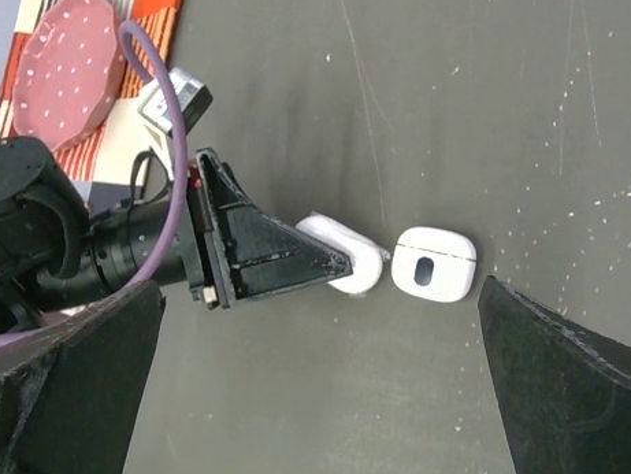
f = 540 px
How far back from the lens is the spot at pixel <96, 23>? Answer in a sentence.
The camera is 24.1 inches from the spot at pixel <96, 23>.
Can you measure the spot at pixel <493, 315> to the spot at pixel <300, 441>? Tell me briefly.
~11.6 inches
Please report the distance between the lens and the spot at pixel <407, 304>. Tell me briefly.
Somewhere near 14.4 inches.
